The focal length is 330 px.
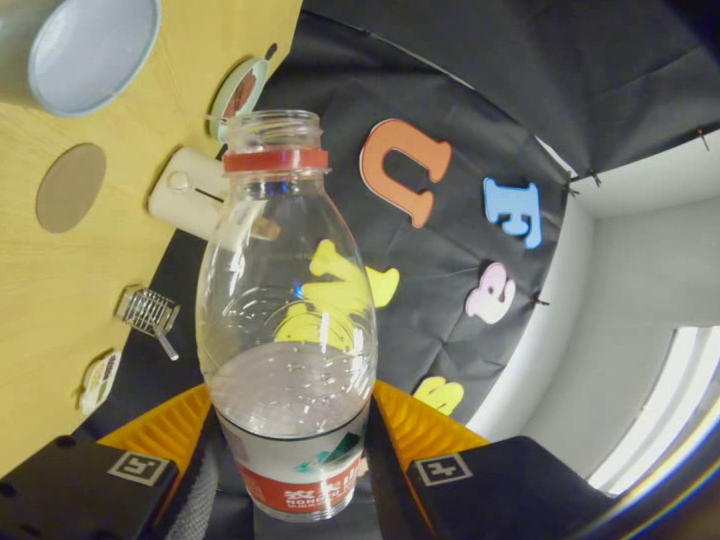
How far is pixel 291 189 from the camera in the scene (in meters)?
0.091

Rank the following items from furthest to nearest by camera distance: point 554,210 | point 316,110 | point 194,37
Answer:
point 554,210 → point 316,110 → point 194,37

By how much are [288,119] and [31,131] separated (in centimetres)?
23.4

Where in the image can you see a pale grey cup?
(66, 41)

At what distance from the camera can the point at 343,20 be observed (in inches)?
30.05

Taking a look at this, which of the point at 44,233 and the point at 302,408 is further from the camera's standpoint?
the point at 44,233

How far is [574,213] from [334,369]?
6.325 feet

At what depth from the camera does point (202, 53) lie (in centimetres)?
31.3

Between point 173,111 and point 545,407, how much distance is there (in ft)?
8.247

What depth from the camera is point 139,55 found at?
3.98 inches

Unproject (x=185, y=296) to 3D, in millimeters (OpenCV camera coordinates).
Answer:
(-436, 83, 744)

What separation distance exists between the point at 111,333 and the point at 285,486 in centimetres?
64.5

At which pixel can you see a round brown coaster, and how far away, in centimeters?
(71, 187), 22.0 centimeters

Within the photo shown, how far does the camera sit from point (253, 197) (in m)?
0.089

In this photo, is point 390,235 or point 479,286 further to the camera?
point 479,286

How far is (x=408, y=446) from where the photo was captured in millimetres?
91

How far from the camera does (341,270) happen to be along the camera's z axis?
96 mm

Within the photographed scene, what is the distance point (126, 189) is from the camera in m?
0.345

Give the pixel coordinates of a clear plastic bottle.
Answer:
(285,321)

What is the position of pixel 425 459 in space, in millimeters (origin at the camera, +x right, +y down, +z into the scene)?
(22, 61, 78)

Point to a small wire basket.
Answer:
(150, 313)
